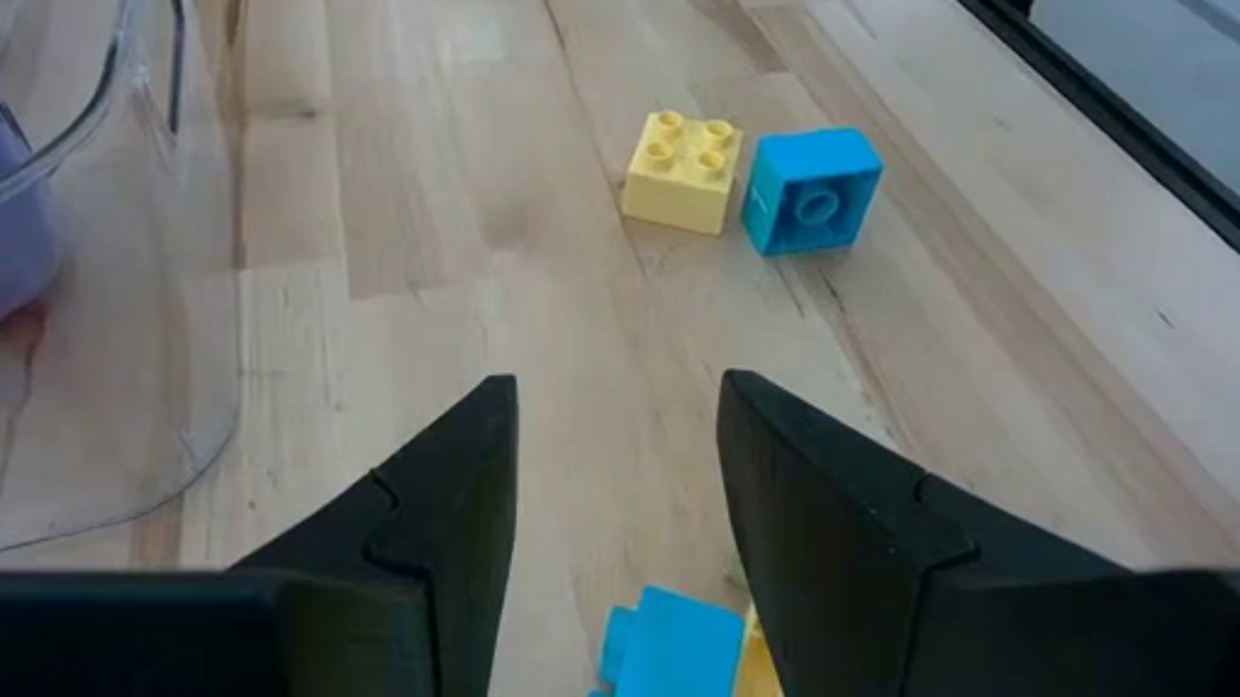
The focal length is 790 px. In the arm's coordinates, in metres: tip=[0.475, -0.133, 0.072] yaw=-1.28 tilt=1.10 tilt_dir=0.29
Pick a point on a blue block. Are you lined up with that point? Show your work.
Blue block: at (673, 644)
Where the gripper would land if lowered straight down: (595, 621)
Offset right in the picture: about 0.012 m
Offset up in the picture: about -0.014 m
Picture right, in the arm's axes = (cos(yaw), sin(yaw)) = (cos(-1.28), sin(-1.28)) = (0.287, -0.958)
Picture up, in the arm's axes = (-sin(yaw), cos(yaw)) = (0.958, 0.287)
Move = offset right * picture right + offset up * picture up = 0.012 * (0.287, -0.958) + (-0.014) * (0.958, 0.287) = (-0.010, -0.016) m
New position = tip + move = (0.475, -0.133) + (-0.010, -0.016) = (0.465, -0.149) m
Length of the move = sqrt((-0.010)^2 + (-0.016)^2) = 0.019 m
Lined up (within 0.02 m)? 0.019 < 0.02, so yes
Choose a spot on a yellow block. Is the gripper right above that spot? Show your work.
Yellow block: at (685, 166)
Where the gripper would land if lowered straight down: (595, 621)
Offset right in the picture: about 0.031 m
Offset up in the picture: about 0.128 m
Picture right, in the arm's axes = (cos(yaw), sin(yaw)) = (cos(-1.28), sin(-1.28)) = (0.287, -0.958)
Picture up, in the arm's axes = (-sin(yaw), cos(yaw)) = (0.958, 0.287)
Move = offset right * picture right + offset up * picture up = 0.031 * (0.287, -0.958) + 0.128 * (0.958, 0.287) = (0.132, 0.007) m
New position = tip + move = (0.475, -0.133) + (0.132, 0.007) = (0.607, -0.126) m
Length of the move = sqrt(0.132^2 + 0.007^2) = 0.132 m
Lined up (within 0.02 m)? 0.132 >= 0.02, so no
